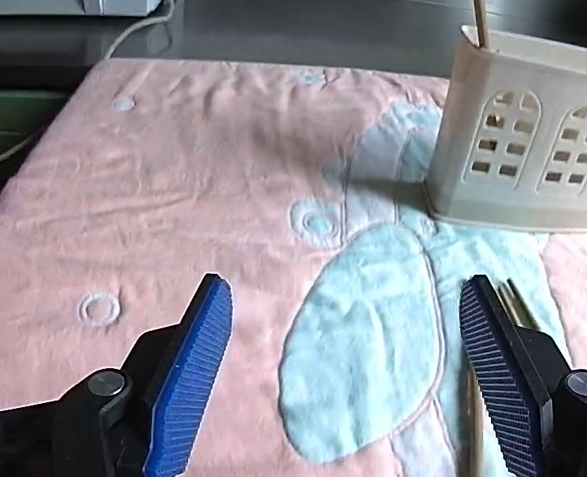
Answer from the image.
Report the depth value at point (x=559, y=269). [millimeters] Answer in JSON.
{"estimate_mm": 348}
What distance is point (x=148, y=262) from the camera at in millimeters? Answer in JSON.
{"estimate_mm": 324}
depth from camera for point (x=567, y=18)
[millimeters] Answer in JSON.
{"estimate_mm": 1051}
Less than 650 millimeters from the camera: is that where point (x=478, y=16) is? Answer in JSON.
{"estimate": true}
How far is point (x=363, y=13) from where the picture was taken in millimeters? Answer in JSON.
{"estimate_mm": 873}
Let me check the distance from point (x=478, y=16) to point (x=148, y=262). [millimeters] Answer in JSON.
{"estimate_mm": 268}
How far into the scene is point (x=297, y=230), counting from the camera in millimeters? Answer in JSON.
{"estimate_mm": 365}
